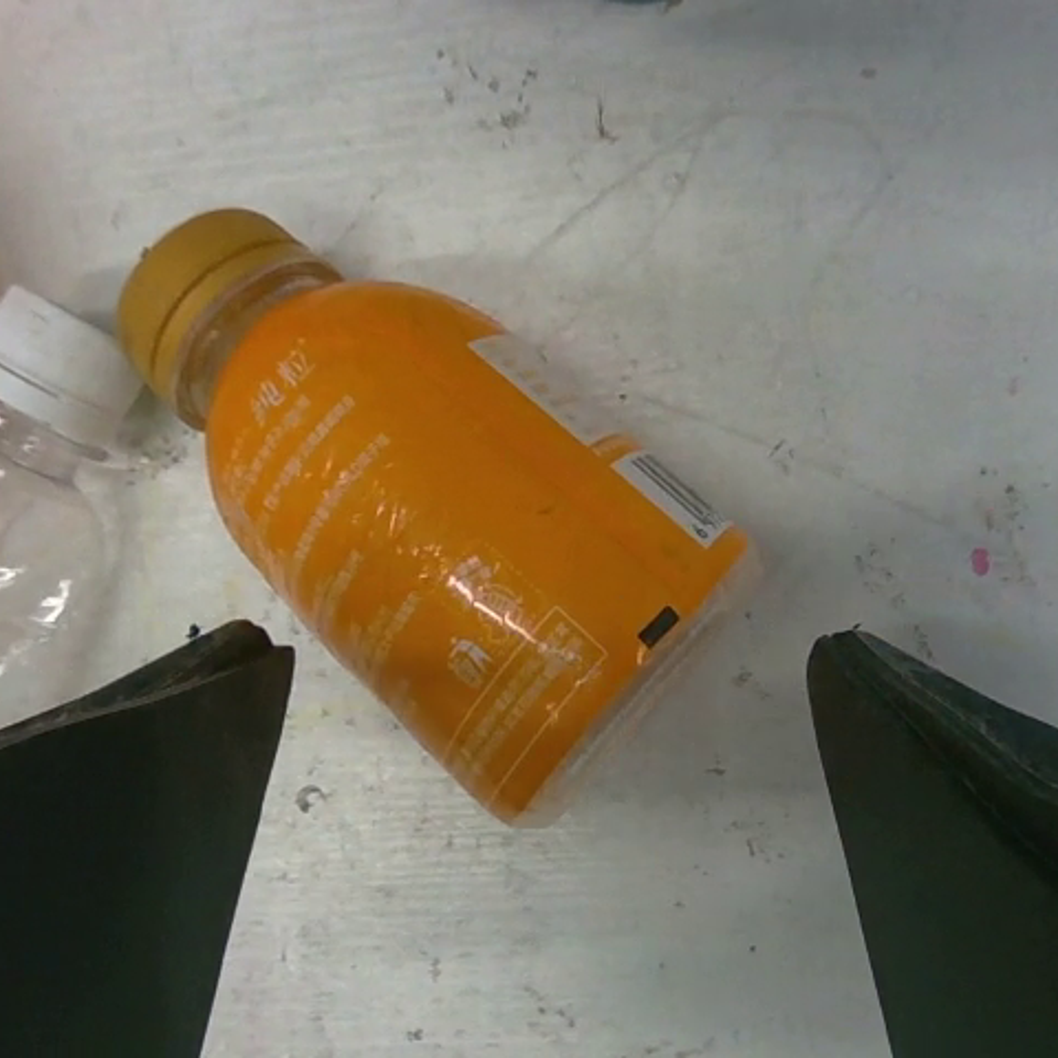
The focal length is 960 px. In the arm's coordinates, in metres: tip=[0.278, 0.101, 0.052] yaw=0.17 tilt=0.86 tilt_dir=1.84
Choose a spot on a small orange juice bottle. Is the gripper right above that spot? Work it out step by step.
Small orange juice bottle: pixel (490, 549)
Spot straight below the gripper: (544, 644)
Gap right in the picture ~ -0.007 m
Gap up in the picture ~ 0.014 m
Picture right, in the arm's axes = (cos(yaw), sin(yaw)) = (cos(0.17), sin(0.17)) = (0.986, 0.169)
Picture up, in the arm's axes = (-sin(yaw), cos(yaw)) = (-0.169, 0.986)
Move = gap right * picture right + gap up * picture up = -0.007 * (0.986, 0.169) + 0.014 * (-0.169, 0.986) = (-0.009, 0.013) m
New position = tip + move = (0.278, 0.101) + (-0.009, 0.013) = (0.269, 0.114) m
Distance to move = sqrt((-0.009)**2 + 0.013**2) = 0.016 m
Lined up (within 0.02 m)? 0.016 < 0.02, so yes
